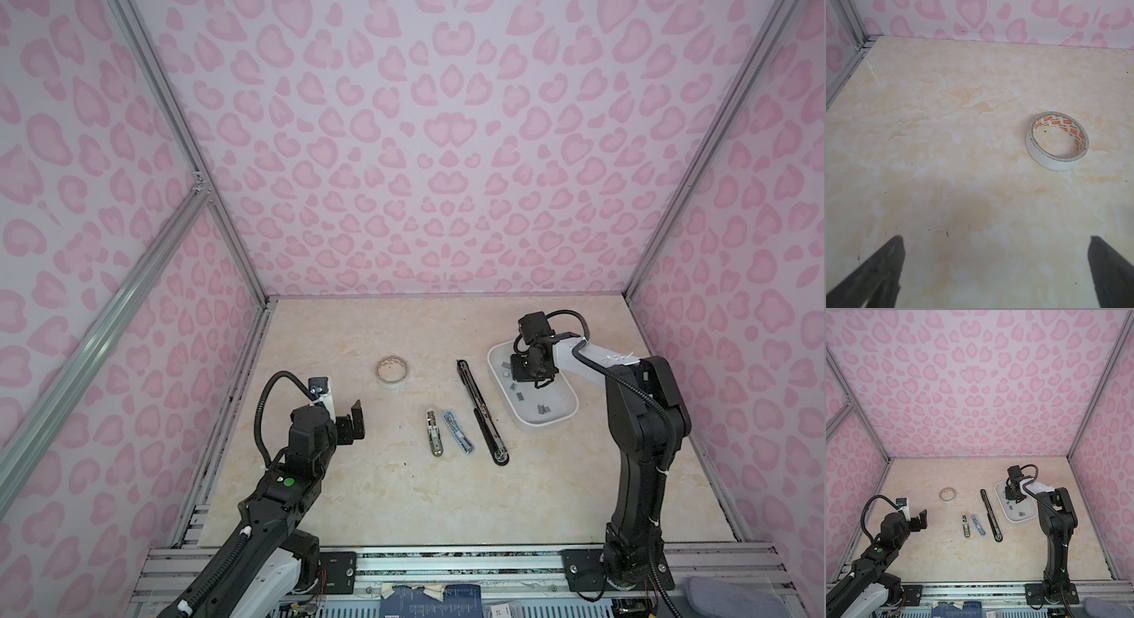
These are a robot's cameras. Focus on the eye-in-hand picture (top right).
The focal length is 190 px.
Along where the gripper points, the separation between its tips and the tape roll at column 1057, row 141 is 8 inches.
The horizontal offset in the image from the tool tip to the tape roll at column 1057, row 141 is 4 inches to the right.
